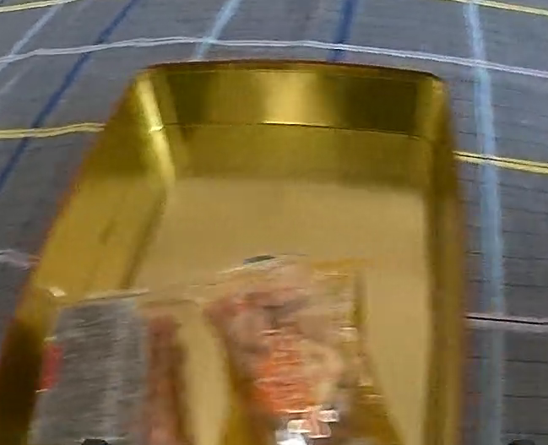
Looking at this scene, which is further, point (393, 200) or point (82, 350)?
point (393, 200)

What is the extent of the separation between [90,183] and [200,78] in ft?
0.301

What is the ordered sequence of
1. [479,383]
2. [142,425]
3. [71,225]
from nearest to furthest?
[142,425] < [479,383] < [71,225]

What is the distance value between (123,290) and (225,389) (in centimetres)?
7.7

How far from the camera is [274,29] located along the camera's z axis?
39.9 cm

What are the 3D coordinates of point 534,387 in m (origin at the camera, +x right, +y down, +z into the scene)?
(0.115, 0.070, 0.201)

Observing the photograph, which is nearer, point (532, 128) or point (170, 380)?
point (170, 380)

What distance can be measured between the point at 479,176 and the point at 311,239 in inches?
4.18

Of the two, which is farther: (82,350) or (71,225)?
(71,225)

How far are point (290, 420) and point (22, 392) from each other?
0.116 metres

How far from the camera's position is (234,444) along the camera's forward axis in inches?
7.24

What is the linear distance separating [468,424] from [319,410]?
0.074m

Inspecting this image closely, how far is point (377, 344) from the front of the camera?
0.733 ft

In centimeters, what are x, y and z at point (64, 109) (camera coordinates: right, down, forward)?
(-15.6, -8.8, 36.3)

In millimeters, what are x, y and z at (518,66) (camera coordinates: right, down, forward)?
(181, -125, 352)

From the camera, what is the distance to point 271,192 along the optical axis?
0.942 feet

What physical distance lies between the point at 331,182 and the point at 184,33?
0.213 metres

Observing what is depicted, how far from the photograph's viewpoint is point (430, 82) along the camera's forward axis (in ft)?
0.867

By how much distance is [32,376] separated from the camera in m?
0.201

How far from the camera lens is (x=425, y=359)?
0.216 m

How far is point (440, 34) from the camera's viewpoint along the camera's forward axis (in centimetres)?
38.3

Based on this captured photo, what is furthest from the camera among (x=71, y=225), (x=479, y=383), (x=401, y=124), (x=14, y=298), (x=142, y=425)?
(x=401, y=124)

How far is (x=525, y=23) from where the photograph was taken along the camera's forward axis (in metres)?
0.395
